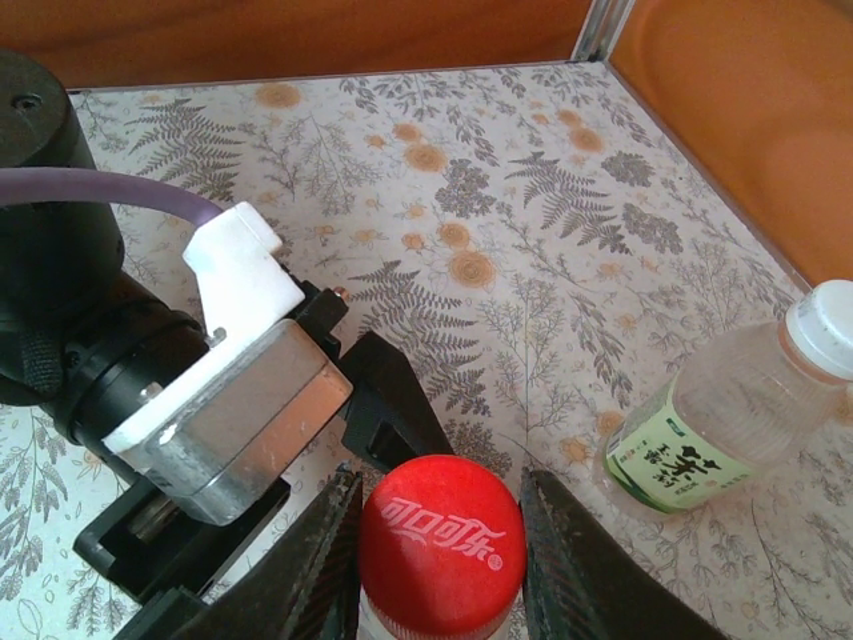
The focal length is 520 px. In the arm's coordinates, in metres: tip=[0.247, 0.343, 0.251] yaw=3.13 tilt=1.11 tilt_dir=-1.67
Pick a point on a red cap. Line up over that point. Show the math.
Red cap: at (439, 540)
Spot straight below the gripper: (439, 498)
Gap right in the picture ≈ -0.002 m
Gap up in the picture ≈ -0.009 m
Picture right, in the arm's axes = (cos(yaw), sin(yaw)) = (cos(3.13), sin(3.13)) = (-1.000, 0.012)
Picture up, in the arm's axes = (-sin(yaw), cos(yaw)) = (-0.012, -1.000)
Move = gap right × picture right + gap up × picture up = -0.002 × (-1.000, 0.012) + (-0.009) × (-0.012, -1.000) = (0.002, 0.009) m
Goal = tip + move = (0.247, 0.343) + (0.002, 0.009) = (0.249, 0.352) m
Distance to move = √(0.002² + 0.009²) = 0.009 m
Lined up to begin with (within 0.02 m)? 0.009 < 0.02, so yes
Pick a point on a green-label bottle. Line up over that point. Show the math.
Green-label bottle: at (720, 427)
Spot straight below the gripper: (439, 498)
Gap right in the picture ≈ 0.159 m
Gap up in the picture ≈ 0.077 m
Picture right, in the arm's axes = (cos(yaw), sin(yaw)) = (cos(3.13), sin(3.13)) = (-1.000, 0.012)
Picture up, in the arm's axes = (-sin(yaw), cos(yaw)) = (-0.012, -1.000)
Move = gap right × picture right + gap up × picture up = 0.159 × (-1.000, 0.012) + 0.077 × (-0.012, -1.000) = (-0.160, -0.075) m
Goal = tip + move = (0.247, 0.343) + (-0.160, -0.075) = (0.087, 0.268) m
Distance to move = √((-0.160)² + (-0.075)²) = 0.177 m
Lined up to begin with (within 0.02 m)? 0.177 ≥ 0.02, so no
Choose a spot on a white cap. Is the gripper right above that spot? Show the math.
White cap: at (827, 327)
Spot straight below the gripper: (439, 498)
Gap right in the picture ≈ 0.162 m
Gap up in the picture ≈ 0.087 m
Picture right, in the arm's axes = (cos(yaw), sin(yaw)) = (cos(3.13), sin(3.13)) = (-1.000, 0.012)
Picture up, in the arm's axes = (-sin(yaw), cos(yaw)) = (-0.012, -1.000)
Move = gap right × picture right + gap up × picture up = 0.162 × (-1.000, 0.012) + 0.087 × (-0.012, -1.000) = (-0.163, -0.085) m
Goal = tip + move = (0.247, 0.343) + (-0.163, -0.085) = (0.084, 0.258) m
Distance to move = √((-0.163)² + (-0.085)²) = 0.184 m
Lined up (within 0.02 m)? 0.184 ≥ 0.02, so no
